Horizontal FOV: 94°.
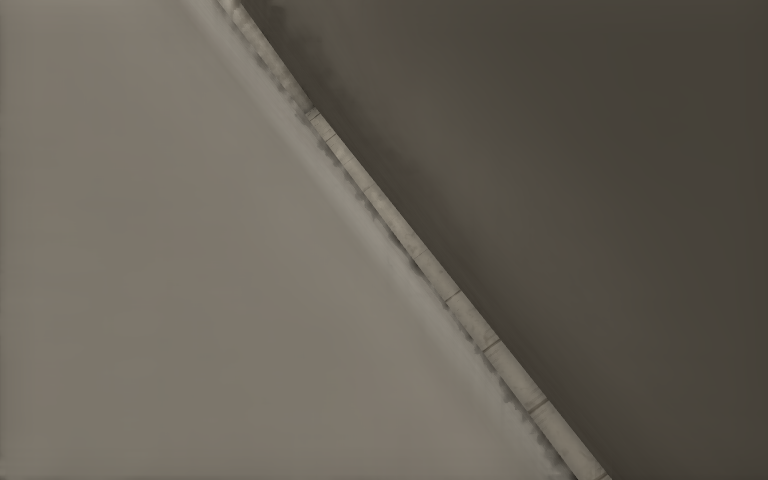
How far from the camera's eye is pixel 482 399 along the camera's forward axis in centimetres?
19.4

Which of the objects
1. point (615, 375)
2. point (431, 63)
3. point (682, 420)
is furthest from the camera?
point (615, 375)

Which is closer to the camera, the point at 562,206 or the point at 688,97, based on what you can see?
the point at 688,97

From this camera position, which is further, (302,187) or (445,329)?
(445,329)

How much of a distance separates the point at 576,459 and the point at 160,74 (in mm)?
1773

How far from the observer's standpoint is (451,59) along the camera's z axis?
0.20 metres

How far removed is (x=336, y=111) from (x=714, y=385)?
1182mm

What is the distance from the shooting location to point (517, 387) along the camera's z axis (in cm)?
156.4

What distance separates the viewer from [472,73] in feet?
0.63

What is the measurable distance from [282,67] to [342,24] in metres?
2.45

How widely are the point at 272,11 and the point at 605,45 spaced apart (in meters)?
0.97

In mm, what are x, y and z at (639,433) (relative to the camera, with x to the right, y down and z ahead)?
(293, 222, 414)

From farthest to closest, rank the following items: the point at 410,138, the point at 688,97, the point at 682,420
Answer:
1. the point at 410,138
2. the point at 682,420
3. the point at 688,97

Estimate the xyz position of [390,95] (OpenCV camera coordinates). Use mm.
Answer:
(7, -154, 385)

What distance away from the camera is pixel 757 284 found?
0.382 feet

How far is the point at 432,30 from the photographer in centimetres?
19.9

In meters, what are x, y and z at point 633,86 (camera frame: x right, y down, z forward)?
(0.074, -0.046, 0.108)

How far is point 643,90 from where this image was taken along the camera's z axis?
0.11 meters

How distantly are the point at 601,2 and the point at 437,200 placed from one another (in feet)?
1.58

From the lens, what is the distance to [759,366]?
0.14 meters

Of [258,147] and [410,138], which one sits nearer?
[258,147]

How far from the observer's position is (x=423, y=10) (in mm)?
192
